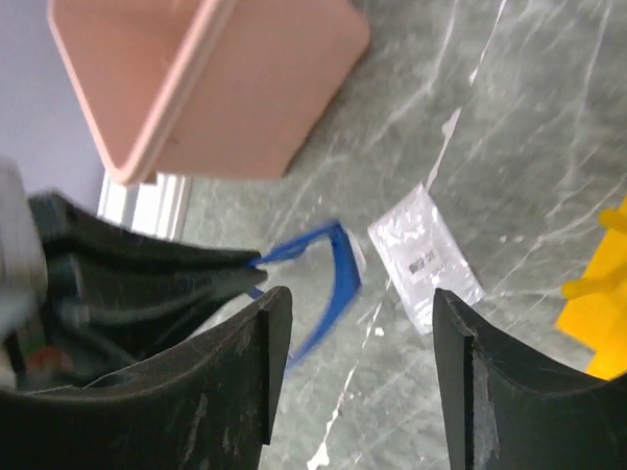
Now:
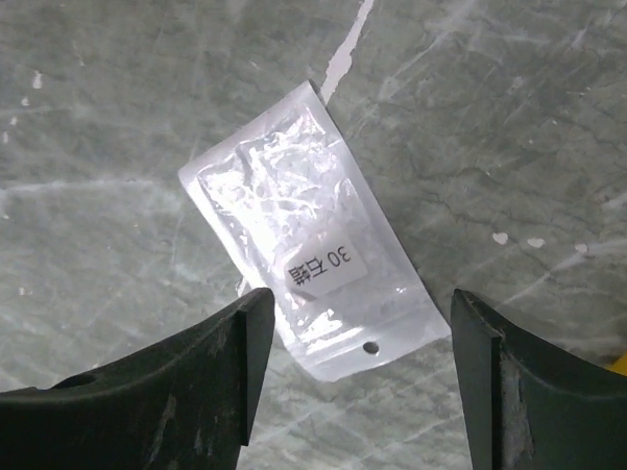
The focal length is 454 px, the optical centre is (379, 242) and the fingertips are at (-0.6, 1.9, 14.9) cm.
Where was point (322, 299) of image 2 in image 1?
[423, 280]
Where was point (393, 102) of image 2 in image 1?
[454, 185]
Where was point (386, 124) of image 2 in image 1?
[451, 194]
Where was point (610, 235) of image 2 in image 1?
[552, 229]
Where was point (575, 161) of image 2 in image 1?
[529, 198]
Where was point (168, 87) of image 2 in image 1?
[368, 193]
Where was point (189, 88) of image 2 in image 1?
[376, 192]
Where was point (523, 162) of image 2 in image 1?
[507, 202]
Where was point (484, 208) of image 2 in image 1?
[494, 225]
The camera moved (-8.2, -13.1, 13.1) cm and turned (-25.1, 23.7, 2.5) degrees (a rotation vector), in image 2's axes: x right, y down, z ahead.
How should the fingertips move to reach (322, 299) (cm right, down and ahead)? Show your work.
Same point in image 1: (423, 280)
Lens distortion: small
Corrected for the turn = (423, 280) rotated by (25.1, -23.7, -2.5) degrees = (220, 70)
Shift in y = 70 - 299 = -229 px
Pixels from centre = 70 - 242 = -172 px
Depth = (focal length * move down - pixels from centre * move ahead) / shift = (454 * (-13.1) - (-172) * 13.1) / (-229) = (-5947.4 - (-2253.2)) / (-229) = -3694.2 / (-229) = 16.1 cm
Right of the camera = (x - centre x) * depth / focal length = (322 - 379) * 16.1 / 454 = -2.0 cm
Down from the camera = (y - centre y) * depth / focal length = (299 - 242) * 16.1 / 454 = 2.0 cm
Offset = (right, down, depth) - fingertips = (-2.0, 2.0, 16.1) - (-0.6, 1.9, 14.9) = (-1.4, 0.1, 1.2) cm
Between the fingers? maybe
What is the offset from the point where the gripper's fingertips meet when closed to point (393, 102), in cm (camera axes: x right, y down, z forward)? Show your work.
Same point in image 1: (454, 185)
Lens distortion: small
Corrected for the turn = (454, 185) rotated by (25.1, -23.7, -2.5) degrees = (248, -51)
Shift in y = -51 - 102 = -153 px
Pixels from centre = -51 - 242 = -293 px
Depth = (focal length * move down - pixels from centre * move ahead) / shift = (454 * (-13.1) - (-293) * 13.1) / (-153) = (-5947.4 - (-3838.3)) / (-153) = -2109.1 / (-153) = 13.8 cm
Right of the camera = (x - centre x) * depth / focal length = (393 - 379) * 13.8 / 454 = 0.4 cm
Down from the camera = (y - centre y) * depth / focal length = (102 - 242) * 13.8 / 454 = -4.3 cm
Offset = (right, down, depth) - fingertips = (0.4, -4.3, 13.8) - (-0.6, 1.9, 14.9) = (1.0, -6.2, -1.1) cm
Between the fingers? no
